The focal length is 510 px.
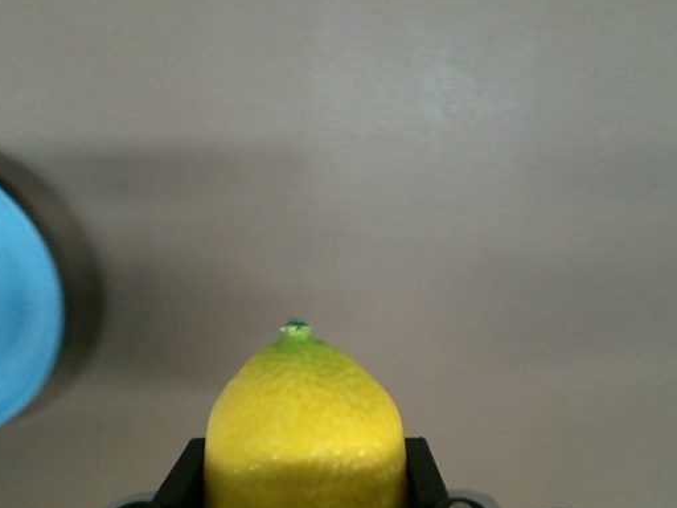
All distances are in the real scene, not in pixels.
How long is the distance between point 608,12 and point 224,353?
0.339 meters

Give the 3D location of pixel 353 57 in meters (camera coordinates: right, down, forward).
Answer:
(0.009, -0.121, 0.319)

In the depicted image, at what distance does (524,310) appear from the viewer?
37.0cm

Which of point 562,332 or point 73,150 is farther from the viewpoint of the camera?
point 562,332

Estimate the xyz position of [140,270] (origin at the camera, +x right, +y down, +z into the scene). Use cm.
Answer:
(-12.9, 1.1, 33.3)

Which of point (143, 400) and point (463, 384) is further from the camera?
point (463, 384)

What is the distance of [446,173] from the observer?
1.122 feet

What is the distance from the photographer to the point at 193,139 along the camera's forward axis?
0.320 m

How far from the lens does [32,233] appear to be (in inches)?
11.78

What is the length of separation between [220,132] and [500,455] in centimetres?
31.7

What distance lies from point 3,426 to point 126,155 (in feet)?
0.677

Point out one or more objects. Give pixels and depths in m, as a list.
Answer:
- lemon (303, 468): 0.112 m

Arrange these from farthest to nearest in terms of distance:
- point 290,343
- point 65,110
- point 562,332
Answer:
point 562,332, point 65,110, point 290,343

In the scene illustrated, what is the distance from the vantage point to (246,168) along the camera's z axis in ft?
1.073

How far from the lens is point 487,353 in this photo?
1.228 feet

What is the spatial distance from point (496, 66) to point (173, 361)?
290mm

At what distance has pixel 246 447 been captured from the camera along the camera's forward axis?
117mm

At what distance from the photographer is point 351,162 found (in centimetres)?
33.3
